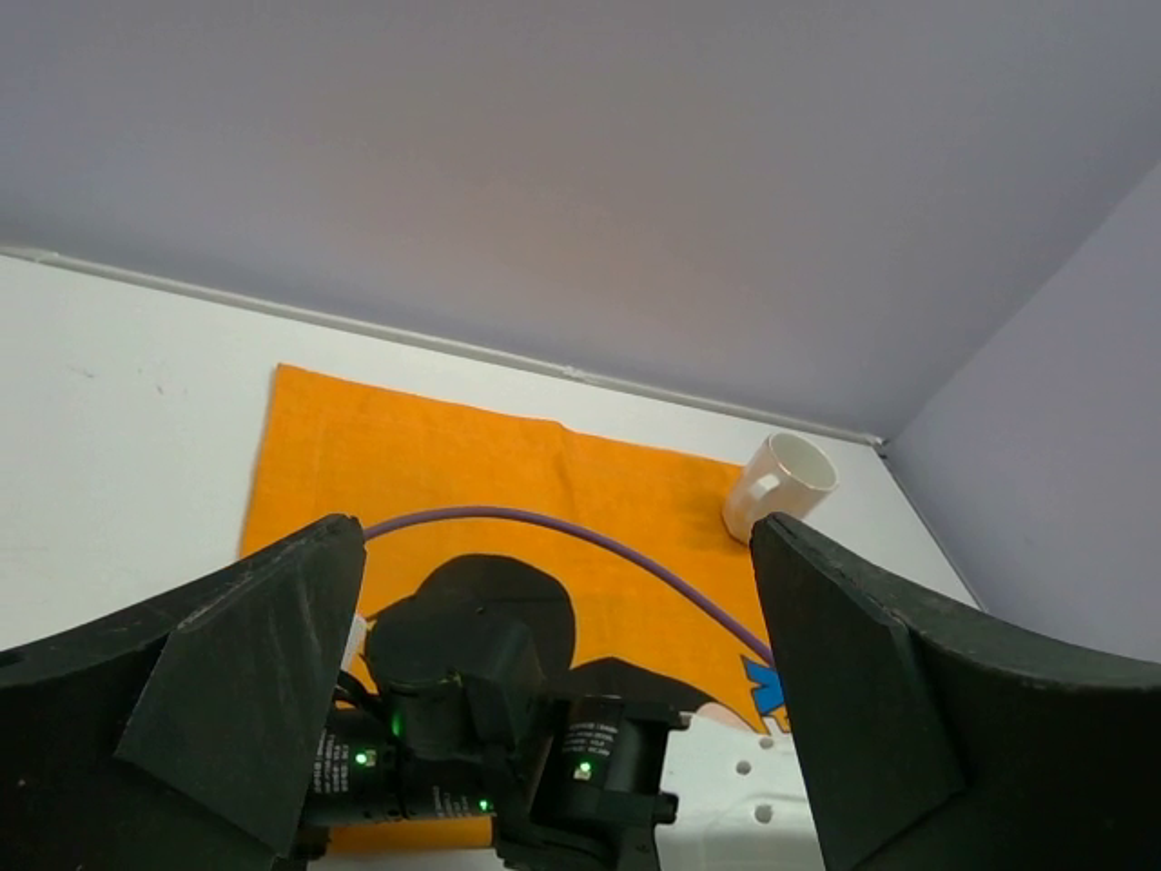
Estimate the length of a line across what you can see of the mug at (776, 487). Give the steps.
Physical span ~ 12.9 cm
Endpoints: (730, 534), (817, 447)
Span in pixels = sqrt((817 - 730)**2 + (534 - 447)**2) = 123 px
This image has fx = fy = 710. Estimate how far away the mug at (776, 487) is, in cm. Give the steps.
Distance from the camera = focal length * physical span / span in pixels = 710 * 12.9 / 123 = 74.5 cm
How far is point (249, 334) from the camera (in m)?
0.67
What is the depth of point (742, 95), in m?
0.68
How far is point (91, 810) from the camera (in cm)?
7.0
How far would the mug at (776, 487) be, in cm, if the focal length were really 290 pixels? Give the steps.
Distance from the camera = focal length * physical span / span in pixels = 290 * 12.9 / 123 = 30.4 cm
